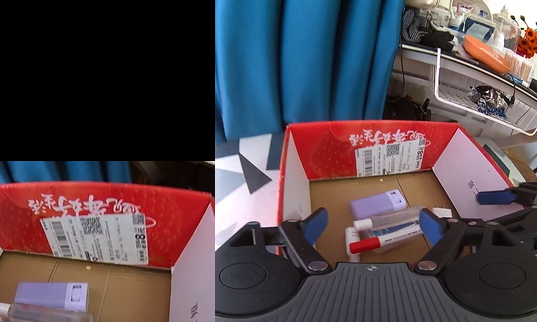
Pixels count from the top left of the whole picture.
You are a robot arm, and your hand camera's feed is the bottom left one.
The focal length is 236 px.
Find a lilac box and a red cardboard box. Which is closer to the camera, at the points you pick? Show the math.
Lilac box: pixel (53, 295), depth ≈ 26.8 cm
Red cardboard box: pixel (198, 295), depth ≈ 19.1 cm
Depths: 19.1 < 26.8
Closer: red cardboard box
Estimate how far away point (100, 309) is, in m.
0.275
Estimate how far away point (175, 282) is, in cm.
26.0
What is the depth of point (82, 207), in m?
0.256
